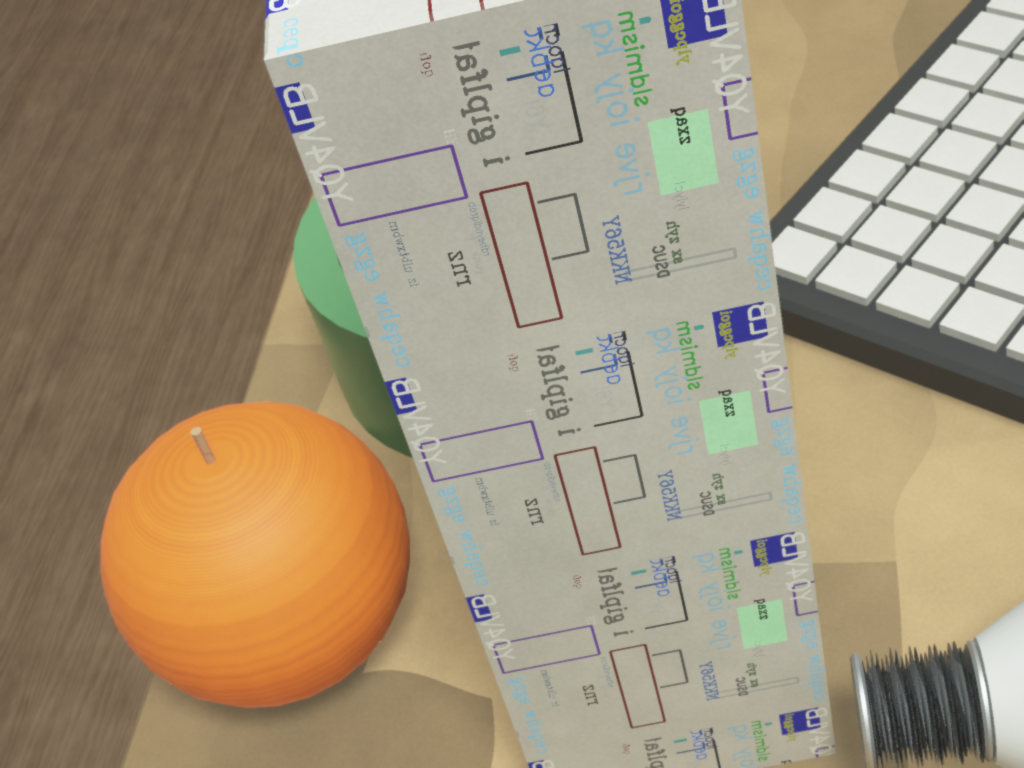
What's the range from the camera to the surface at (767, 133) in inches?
Its depth is about 20.9 in.

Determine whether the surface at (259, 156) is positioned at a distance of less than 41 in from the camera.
No

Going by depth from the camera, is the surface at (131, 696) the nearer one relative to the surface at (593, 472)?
No

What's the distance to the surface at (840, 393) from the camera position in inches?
Close to 17.6 in.

